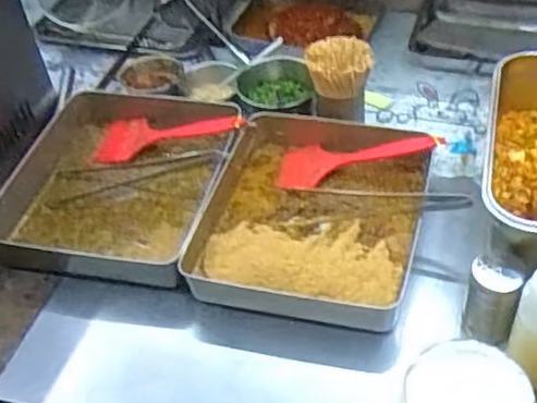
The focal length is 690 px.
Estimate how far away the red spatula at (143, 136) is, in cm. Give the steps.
Edge pixels: (92, 158), (239, 115)
Actual size ≈ 23.4 cm
Apparent size = √((239 − 92)² + (158 − 115)²) = 153 px
Distance from the camera = focal length × actual size / apparent size = 690 × 23.4 / 153 = 105.5 cm
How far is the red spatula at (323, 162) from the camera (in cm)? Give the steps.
Edge pixels: (282, 158), (444, 143)
Actual size ≈ 23.7 cm
Apparent size = √((444 − 282)² + (158 − 143)²) = 163 px
Distance from the camera = focal length × actual size / apparent size = 690 × 23.7 / 163 = 100.3 cm
